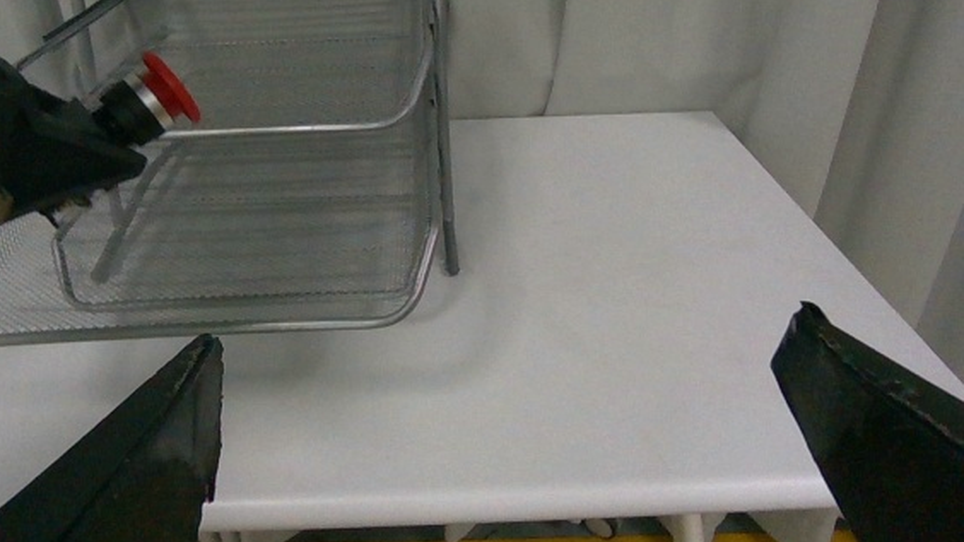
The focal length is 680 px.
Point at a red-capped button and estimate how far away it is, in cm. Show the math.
Position in the image: (161, 81)
Endpoints: (142, 58), (195, 122)
Size in pixels = sqrt((195 - 142)^2 + (122 - 58)^2) = 83 px
Real size: about 3.7 cm
Depth = focal length * real size / size in pixels = 680 * 3.7 / 83 = 30.3 cm
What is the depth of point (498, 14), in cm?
68.7
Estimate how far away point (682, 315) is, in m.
0.486
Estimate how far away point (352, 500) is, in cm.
37.0
